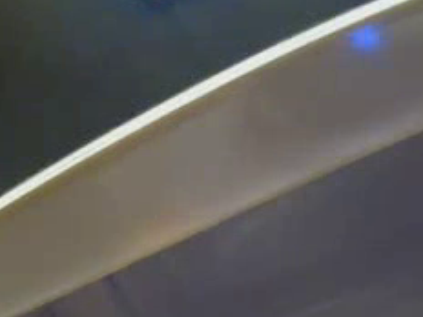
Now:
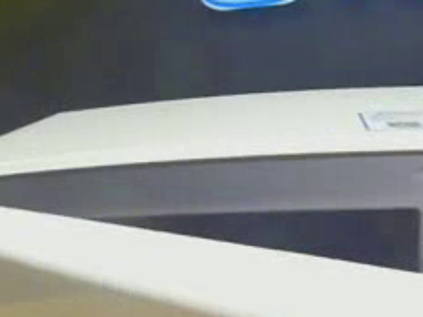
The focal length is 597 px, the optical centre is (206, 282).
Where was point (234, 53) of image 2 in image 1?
[200, 33]
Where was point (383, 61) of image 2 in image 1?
out of view
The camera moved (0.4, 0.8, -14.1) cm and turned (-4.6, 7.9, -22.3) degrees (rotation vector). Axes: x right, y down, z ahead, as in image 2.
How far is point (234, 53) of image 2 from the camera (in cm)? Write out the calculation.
Same point in image 1: (200, 33)
Lens distortion: too large to triangulate
Depth ≈ 57.9 cm
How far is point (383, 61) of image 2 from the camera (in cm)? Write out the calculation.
Same point in image 1: out of view, so can't triangulate
Depth ≈ 54.4 cm
